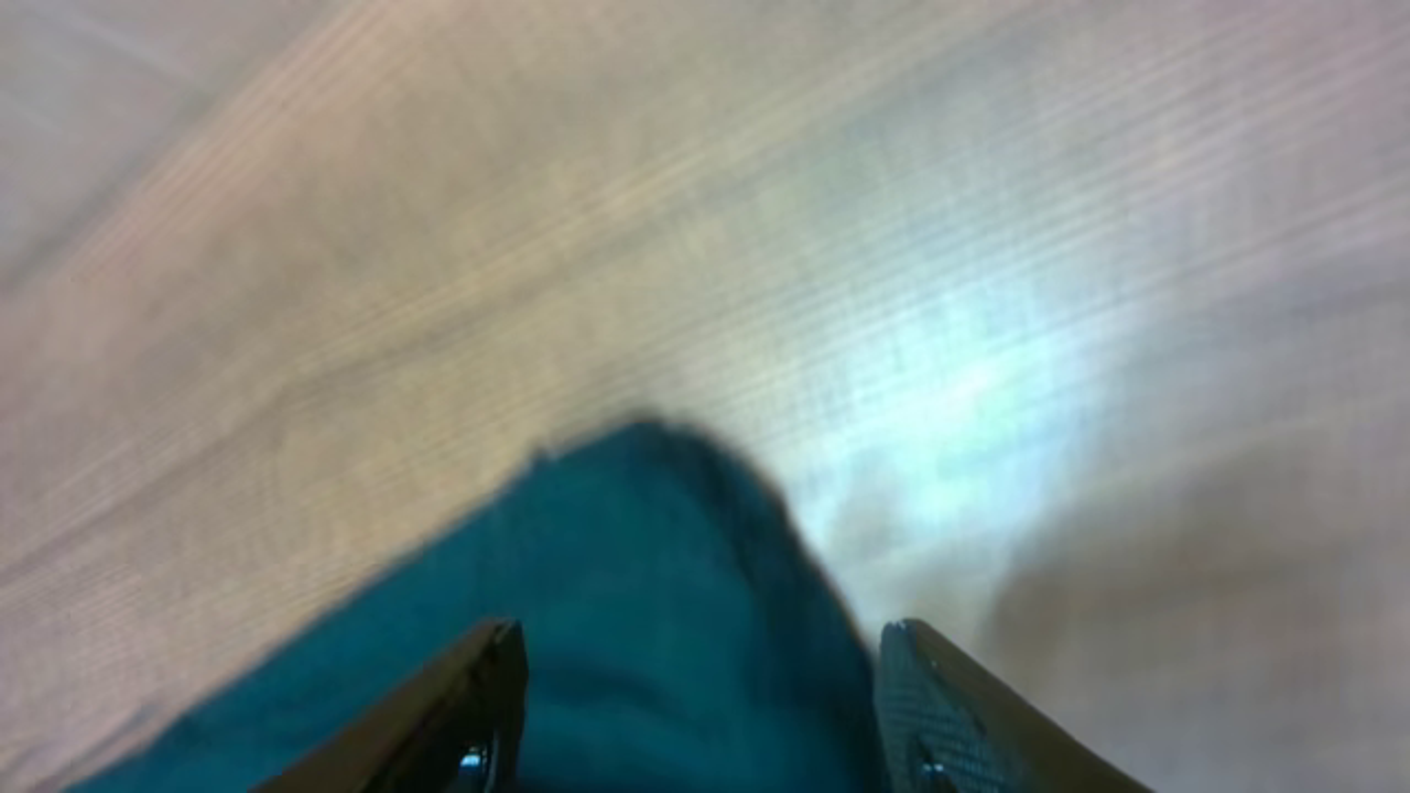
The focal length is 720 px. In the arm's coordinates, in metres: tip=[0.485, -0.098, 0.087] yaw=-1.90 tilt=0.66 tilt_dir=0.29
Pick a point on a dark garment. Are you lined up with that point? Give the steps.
Dark garment: at (701, 668)
Going straight down, the gripper lands at: (855, 564)
Offset right in the image ~ -0.042 m
Offset up in the image ~ -0.030 m
Image right, in the arm's axes = (cos(yaw), sin(yaw)) = (cos(-1.90), sin(-1.90)) = (-0.323, -0.946)
Image up, in the arm's axes = (-sin(yaw), cos(yaw)) = (0.946, -0.323)
Move = offset right * image right + offset up * image up = -0.042 * (-0.323, -0.946) + (-0.030) * (0.946, -0.323) = (-0.015, 0.049) m
Goal = tip + move = (0.485, -0.098) + (-0.015, 0.049) = (0.470, -0.049) m
Length of the move = sqrt((-0.015)**2 + 0.049**2) = 0.051 m
Lined up (within 0.02 m)? 0.051 >= 0.02, so no
